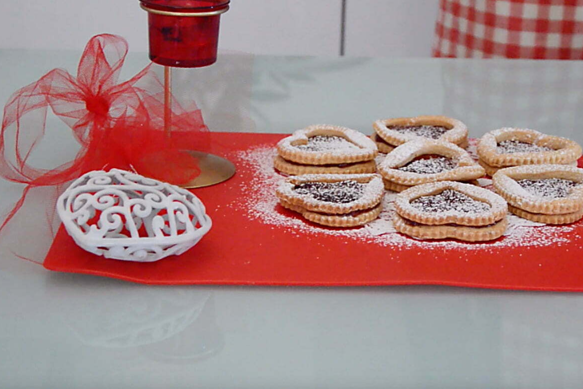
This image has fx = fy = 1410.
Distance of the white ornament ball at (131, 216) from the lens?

That's 85.1 cm.

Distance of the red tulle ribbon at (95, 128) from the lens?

That's 97.0 cm.

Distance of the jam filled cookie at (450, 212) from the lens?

That's 91.8 cm.

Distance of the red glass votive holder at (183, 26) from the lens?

That's 95.6 cm.

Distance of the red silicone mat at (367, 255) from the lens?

That's 89.0 cm.

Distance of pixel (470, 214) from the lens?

That's 91.2 cm.

